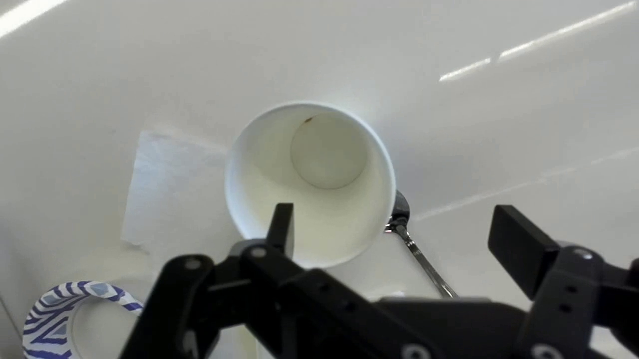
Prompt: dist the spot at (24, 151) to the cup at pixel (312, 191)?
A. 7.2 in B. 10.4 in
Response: B

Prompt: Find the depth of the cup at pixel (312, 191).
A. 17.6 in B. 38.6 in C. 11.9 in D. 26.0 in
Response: C

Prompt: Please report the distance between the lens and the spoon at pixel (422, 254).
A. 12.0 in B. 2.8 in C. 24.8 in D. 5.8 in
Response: A

